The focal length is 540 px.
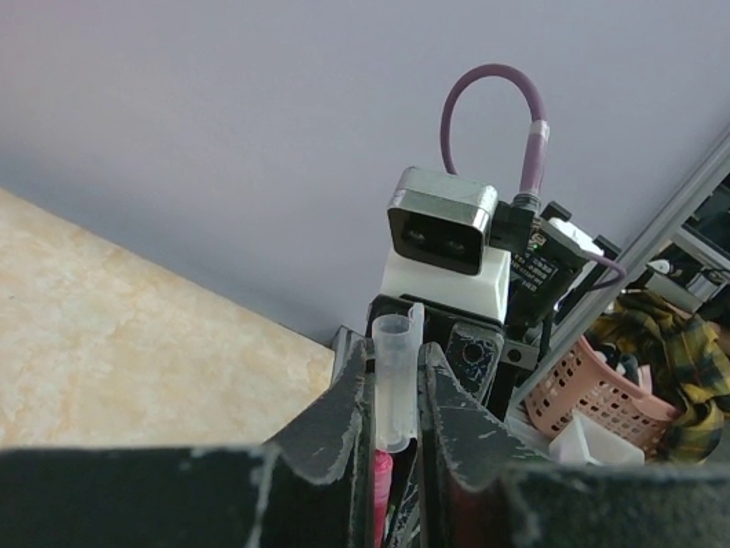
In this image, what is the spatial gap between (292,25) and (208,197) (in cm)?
25.0

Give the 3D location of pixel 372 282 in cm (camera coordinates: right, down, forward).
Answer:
(1.2, 1.4, 80.3)

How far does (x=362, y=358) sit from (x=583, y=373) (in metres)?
0.79

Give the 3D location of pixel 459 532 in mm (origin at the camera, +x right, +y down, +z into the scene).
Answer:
(9, 25, 50)

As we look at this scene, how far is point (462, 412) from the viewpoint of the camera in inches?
3.65

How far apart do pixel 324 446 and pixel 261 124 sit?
670 mm

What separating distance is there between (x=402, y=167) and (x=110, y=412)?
44.8 centimetres

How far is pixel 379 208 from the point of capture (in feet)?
2.46

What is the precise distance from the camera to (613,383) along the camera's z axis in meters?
0.81

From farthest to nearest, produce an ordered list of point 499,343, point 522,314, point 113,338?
1. point 113,338
2. point 522,314
3. point 499,343

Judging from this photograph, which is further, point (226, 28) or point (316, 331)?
point (316, 331)

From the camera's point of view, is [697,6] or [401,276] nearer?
[401,276]

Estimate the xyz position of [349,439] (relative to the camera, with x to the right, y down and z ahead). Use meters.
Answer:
(-0.002, 0.025, 0.082)

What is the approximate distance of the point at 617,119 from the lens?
67.7 centimetres

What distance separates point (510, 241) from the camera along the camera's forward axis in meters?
0.23

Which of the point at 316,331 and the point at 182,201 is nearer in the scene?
the point at 182,201

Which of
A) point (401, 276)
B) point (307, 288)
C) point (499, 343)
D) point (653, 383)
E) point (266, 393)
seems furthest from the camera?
point (653, 383)

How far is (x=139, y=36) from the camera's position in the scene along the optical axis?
65.8 cm

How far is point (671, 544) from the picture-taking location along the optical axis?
29 mm

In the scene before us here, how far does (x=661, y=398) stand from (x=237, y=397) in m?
0.70

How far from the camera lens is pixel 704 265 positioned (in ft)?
2.75

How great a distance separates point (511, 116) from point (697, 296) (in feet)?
1.66

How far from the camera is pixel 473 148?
0.70 metres
